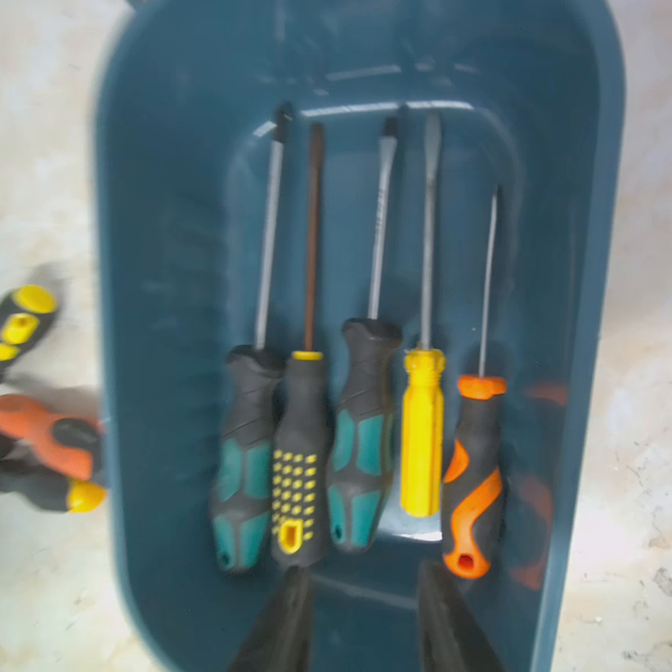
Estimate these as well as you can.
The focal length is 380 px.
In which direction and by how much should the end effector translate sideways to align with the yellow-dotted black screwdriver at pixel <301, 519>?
3.1 cm to the left
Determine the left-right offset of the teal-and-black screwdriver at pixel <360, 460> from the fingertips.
0.4 cm to the left
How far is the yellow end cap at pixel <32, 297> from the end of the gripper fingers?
approximately 23.4 cm
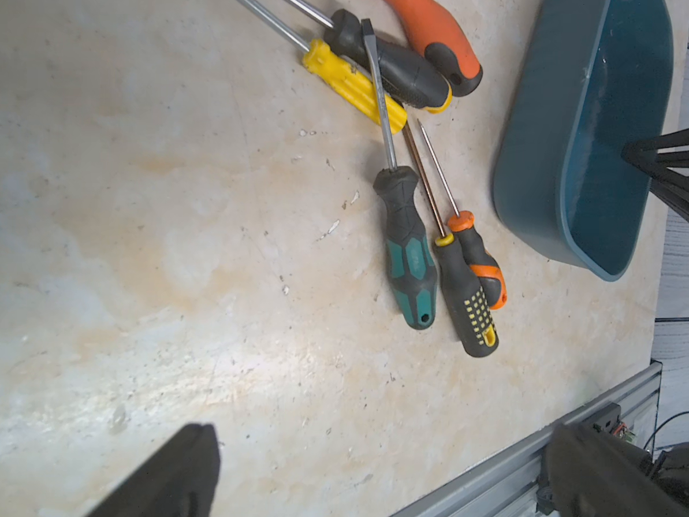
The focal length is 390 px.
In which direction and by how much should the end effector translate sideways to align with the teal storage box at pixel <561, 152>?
12.9 cm to the right
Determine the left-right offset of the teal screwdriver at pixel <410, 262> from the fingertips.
2.4 cm to the right
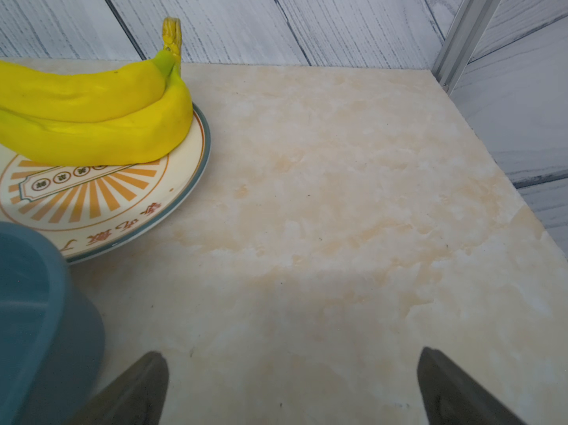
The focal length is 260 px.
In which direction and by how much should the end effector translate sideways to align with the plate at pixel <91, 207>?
15.1 cm to the left
